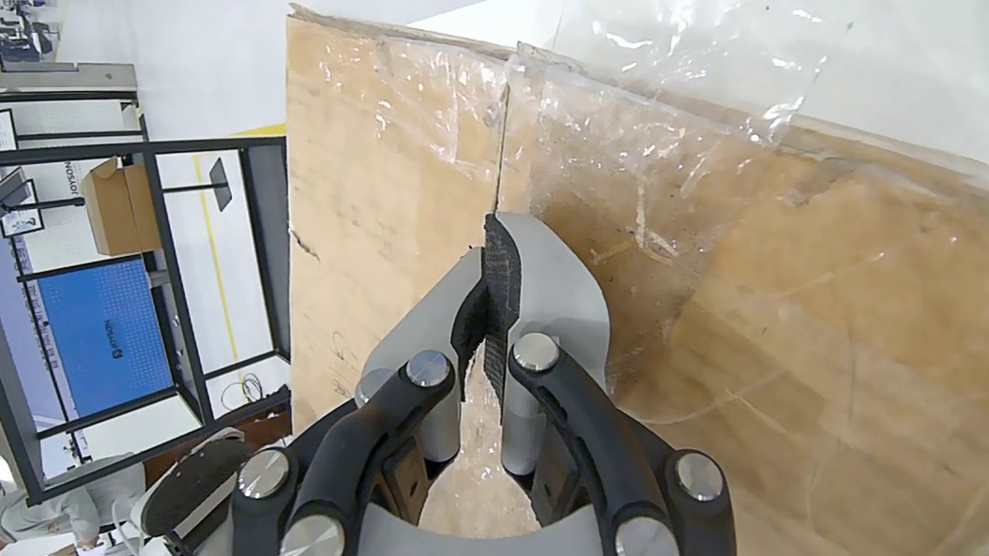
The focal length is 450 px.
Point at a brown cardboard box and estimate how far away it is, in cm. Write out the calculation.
Pixel: (116, 194)
Endpoints: (108, 159), (129, 253)
Span in pixels = sqrt((129 - 108)^2 + (253 - 159)^2) = 96 px
Actual span: about 21.6 cm
Distance from the camera = focal length * actual span / span in pixels = 450 * 21.6 / 96 = 101.2 cm
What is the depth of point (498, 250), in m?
0.108
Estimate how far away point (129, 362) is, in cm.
303.3
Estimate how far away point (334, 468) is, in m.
0.065
